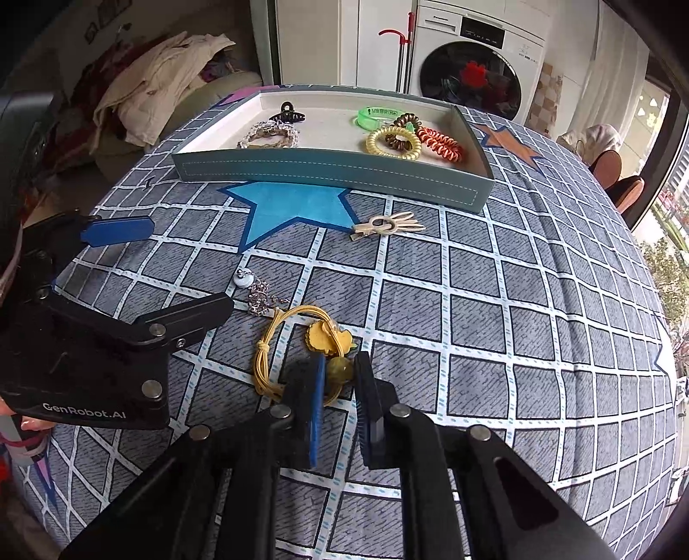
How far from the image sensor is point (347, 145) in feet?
0.803

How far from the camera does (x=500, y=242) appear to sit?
0.179m

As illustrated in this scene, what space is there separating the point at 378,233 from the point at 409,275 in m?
0.035

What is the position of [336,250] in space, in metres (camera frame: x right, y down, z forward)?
(-0.001, -0.028, 0.171)

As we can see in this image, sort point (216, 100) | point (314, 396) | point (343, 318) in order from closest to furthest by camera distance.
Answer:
point (314, 396), point (343, 318), point (216, 100)

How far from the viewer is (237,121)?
0.936 feet

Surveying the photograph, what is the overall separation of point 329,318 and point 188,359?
8.5cm

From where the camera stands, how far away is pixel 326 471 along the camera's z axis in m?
0.103

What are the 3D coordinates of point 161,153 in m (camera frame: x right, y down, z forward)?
(-0.257, -0.206, 0.284)

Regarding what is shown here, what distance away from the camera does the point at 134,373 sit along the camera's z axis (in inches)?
2.73

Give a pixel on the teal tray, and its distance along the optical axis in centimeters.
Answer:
(336, 170), 19.2 centimeters

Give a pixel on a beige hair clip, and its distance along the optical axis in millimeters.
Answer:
(388, 224), 180 millimeters

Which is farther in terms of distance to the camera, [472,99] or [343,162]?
[472,99]

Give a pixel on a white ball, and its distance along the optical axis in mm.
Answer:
(243,279), 153 mm

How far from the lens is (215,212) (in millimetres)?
195

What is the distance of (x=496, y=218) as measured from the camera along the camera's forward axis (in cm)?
19.4

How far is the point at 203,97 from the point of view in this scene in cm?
68.7

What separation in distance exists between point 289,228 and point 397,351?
0.112 meters

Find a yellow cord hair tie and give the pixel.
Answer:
[276, 349]

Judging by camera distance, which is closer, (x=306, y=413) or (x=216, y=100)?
(x=306, y=413)

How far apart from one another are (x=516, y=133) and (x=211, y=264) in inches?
20.00
